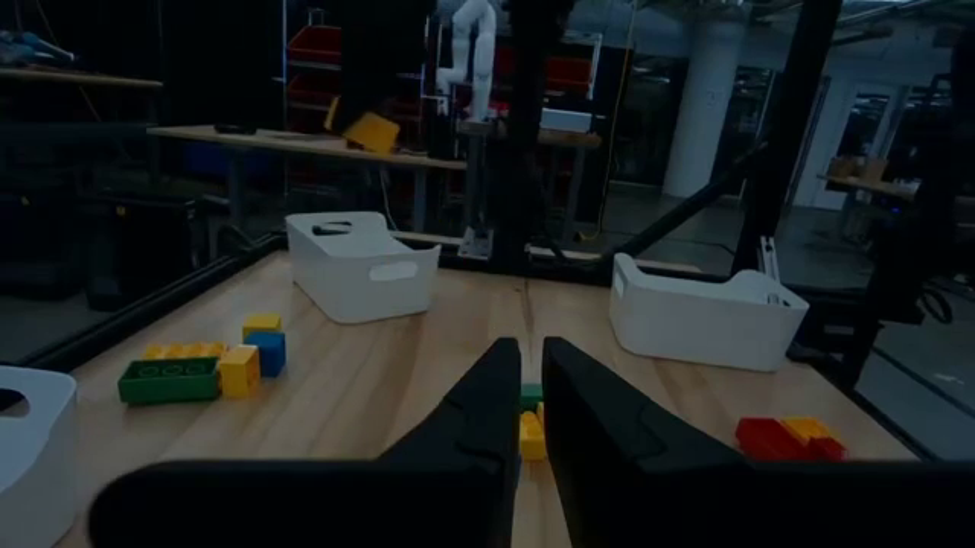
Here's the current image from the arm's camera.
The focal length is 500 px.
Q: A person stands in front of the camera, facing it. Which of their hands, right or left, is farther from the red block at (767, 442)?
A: right
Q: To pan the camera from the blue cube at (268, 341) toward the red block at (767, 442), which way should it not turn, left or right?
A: left
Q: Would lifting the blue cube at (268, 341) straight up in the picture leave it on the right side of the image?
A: no
